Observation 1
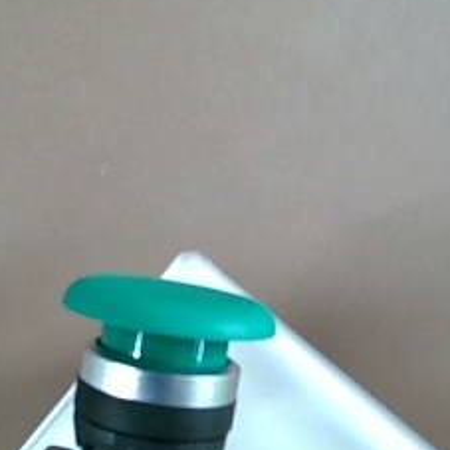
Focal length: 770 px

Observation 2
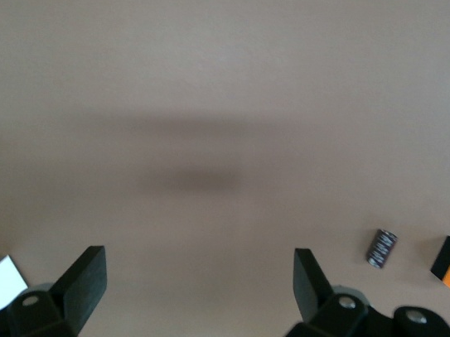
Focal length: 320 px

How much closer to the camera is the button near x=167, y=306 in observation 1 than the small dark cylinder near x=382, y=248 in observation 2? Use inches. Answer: 16.3 in.
